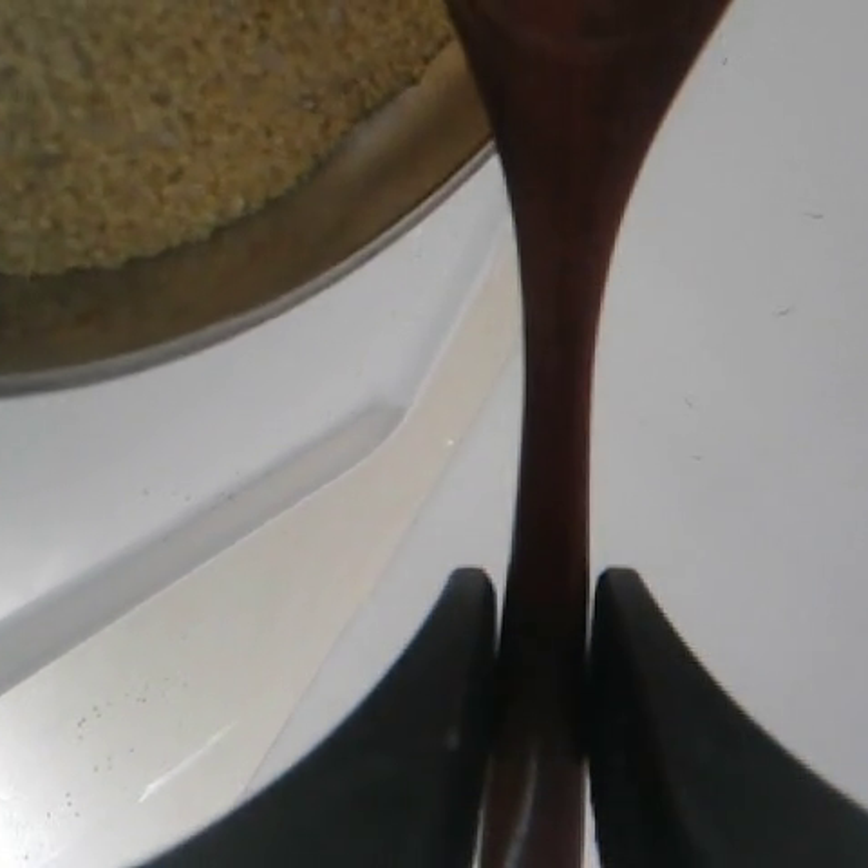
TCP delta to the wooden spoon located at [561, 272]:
right by 0.1 in, up by 1.9 in, forward by 0.2 in
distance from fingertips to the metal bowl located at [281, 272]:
2.4 in
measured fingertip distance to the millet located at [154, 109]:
3.2 in
